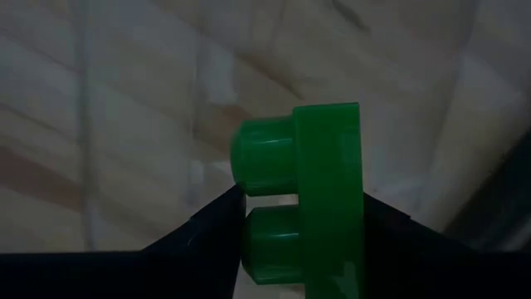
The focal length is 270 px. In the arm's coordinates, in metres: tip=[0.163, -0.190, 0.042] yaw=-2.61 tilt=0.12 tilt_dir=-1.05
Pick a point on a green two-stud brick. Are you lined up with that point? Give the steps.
Green two-stud brick: at (327, 195)
Where the gripper would land: (294, 197)
Offset right in the image ≈ 0.006 m
Offset up in the image ≈ 0.013 m
Image right, in the arm's axes = (cos(yaw), sin(yaw)) = (cos(-2.61), sin(-2.61)) = (-0.862, -0.507)
Image up, in the arm's axes = (-sin(yaw), cos(yaw)) = (0.507, -0.862)
Move = offset right × image right + offset up × image up = 0.006 × (-0.862, -0.507) + 0.013 × (0.507, -0.862) = (0.001, -0.014) m
New position = tip + move = (0.163, -0.190) + (0.001, -0.014) = (0.164, -0.204) m
Length of the move = √(0.001² + (-0.014)²) = 0.014 m
Lined up (within 0.02 m)? 0.014 < 0.02, so yes
